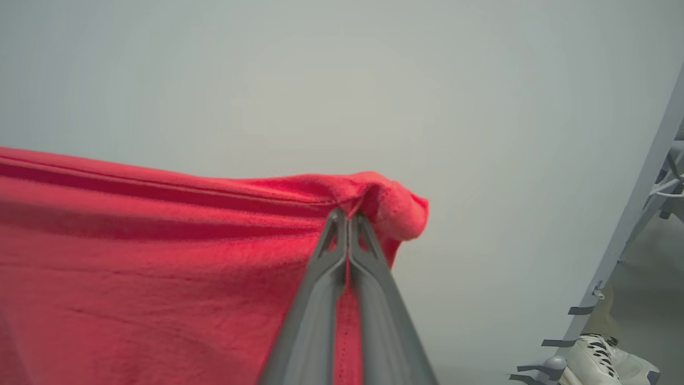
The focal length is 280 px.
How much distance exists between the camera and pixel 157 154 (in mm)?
454

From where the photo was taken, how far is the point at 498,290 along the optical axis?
1.642ft

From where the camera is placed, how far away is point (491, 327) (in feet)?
1.77

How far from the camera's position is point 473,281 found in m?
0.50

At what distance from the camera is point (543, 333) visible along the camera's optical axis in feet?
1.76

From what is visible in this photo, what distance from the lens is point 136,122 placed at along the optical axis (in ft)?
1.43

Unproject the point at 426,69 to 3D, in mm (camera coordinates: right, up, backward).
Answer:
(112, 162, -360)

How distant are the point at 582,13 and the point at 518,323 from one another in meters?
0.52

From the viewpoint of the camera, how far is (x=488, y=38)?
0.34 metres

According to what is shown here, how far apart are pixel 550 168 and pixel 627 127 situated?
10.8 cm

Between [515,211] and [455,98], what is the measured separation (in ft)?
0.67

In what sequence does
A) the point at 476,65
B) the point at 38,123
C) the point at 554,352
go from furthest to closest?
1. the point at 554,352
2. the point at 38,123
3. the point at 476,65

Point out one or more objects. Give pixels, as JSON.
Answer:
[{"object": "grey post", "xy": [641, 214]}]

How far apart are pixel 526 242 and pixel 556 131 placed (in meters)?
0.19

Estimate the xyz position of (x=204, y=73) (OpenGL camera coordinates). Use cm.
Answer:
(-20.2, 17.4, -39.4)

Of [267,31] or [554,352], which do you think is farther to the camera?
[554,352]

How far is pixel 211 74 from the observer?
1.290 feet

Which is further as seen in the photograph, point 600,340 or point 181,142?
point 600,340
